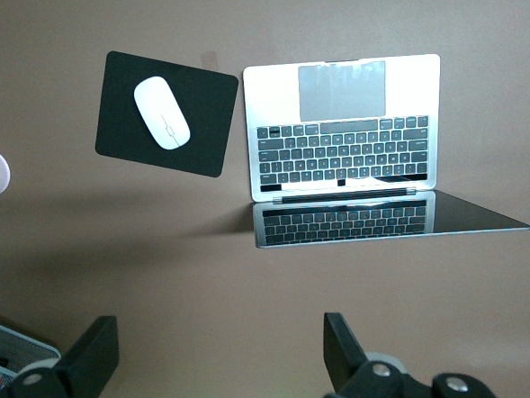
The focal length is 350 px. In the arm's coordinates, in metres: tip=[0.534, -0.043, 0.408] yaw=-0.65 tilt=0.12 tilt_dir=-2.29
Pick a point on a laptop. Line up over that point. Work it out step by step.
Laptop: pixel (343, 132)
Where the gripper would land: (240, 177)
Gap right in the image: about 0.163 m
Gap up in the image: about 0.070 m
Image right, in the arm's axes = (cos(yaw), sin(yaw)) = (cos(-0.65), sin(-0.65)) = (0.796, -0.605)
Image up, in the arm's axes = (-sin(yaw), cos(yaw)) = (0.605, 0.796)
Move = gap right * image right + gap up * image up = 0.163 * (0.796, -0.605) + 0.070 * (0.605, 0.796) = (0.172, -0.043) m
Target = tip + move = (0.534, -0.043) + (0.172, -0.043) = (0.706, -0.086) m
Length of the move = sqrt(0.172^2 + (-0.043)^2) = 0.177 m
Lined up before the move (within 0.02 m)? 0.177 >= 0.02, so no
